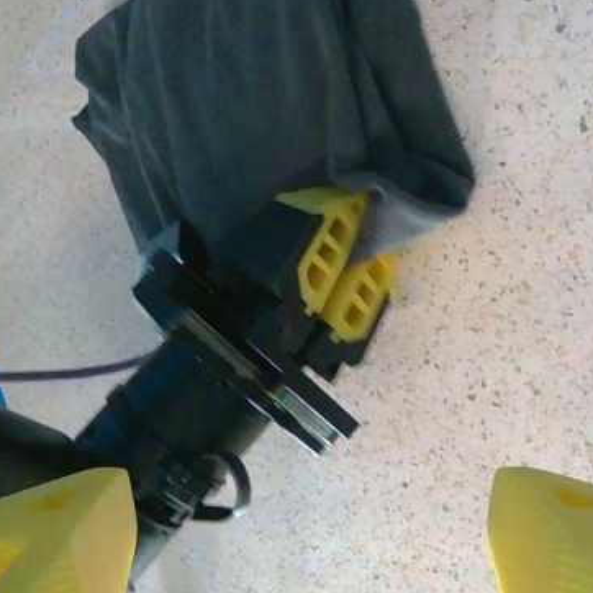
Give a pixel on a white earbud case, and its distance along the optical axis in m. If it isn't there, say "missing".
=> missing
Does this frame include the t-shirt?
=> Yep.
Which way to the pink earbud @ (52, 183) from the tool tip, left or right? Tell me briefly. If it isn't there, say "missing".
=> missing
